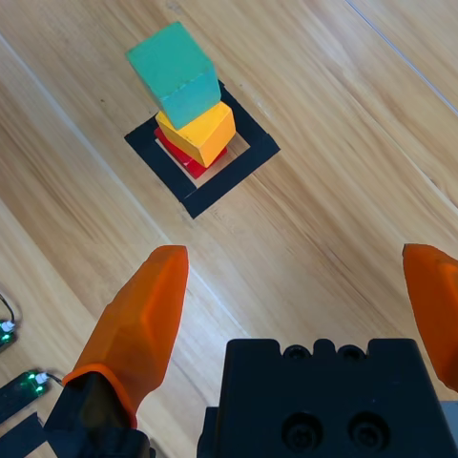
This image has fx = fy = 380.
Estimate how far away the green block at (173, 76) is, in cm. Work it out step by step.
Actual size ≈ 4.1 cm
Endpoints: (150, 92), (206, 55)
Size in pixels = √((206 − 150)² + (92 − 55)²) = 67 px
Distance = focal length × actual size / size in pixels = 380 × 4.1 / 67 = 23.3 cm
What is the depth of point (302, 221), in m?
0.34
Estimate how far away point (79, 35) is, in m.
0.36
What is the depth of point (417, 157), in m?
0.35
